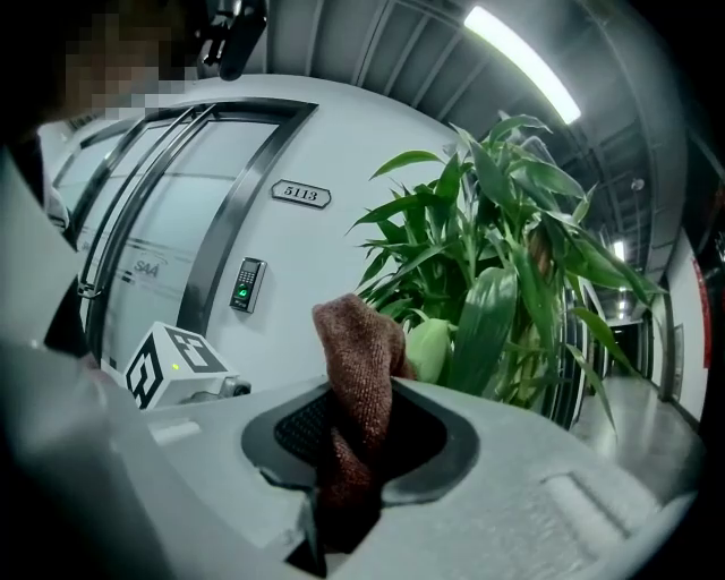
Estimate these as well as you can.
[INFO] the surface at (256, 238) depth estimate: 0.576 meters
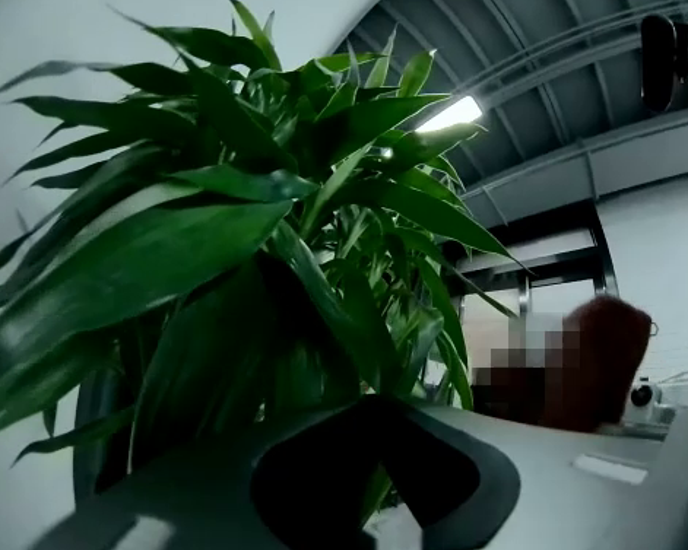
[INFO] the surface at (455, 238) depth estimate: 0.187 meters
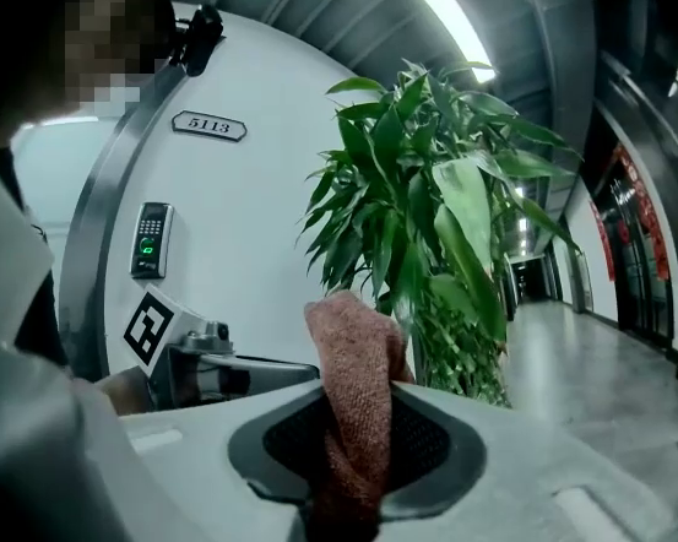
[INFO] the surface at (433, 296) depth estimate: 0.339 meters
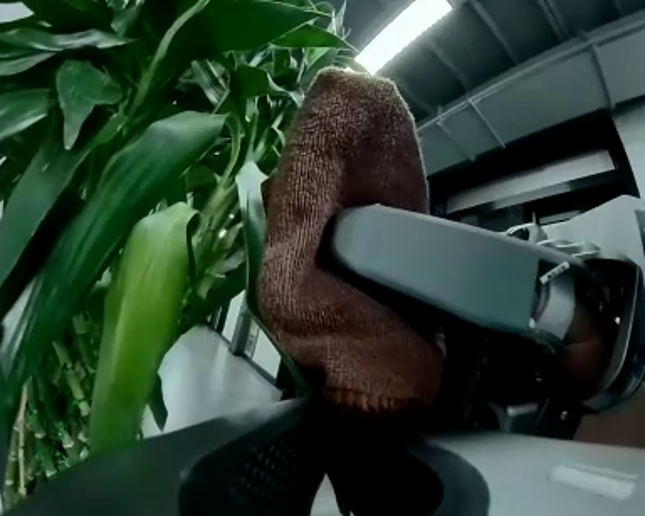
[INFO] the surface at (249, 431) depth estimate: 0.068 meters
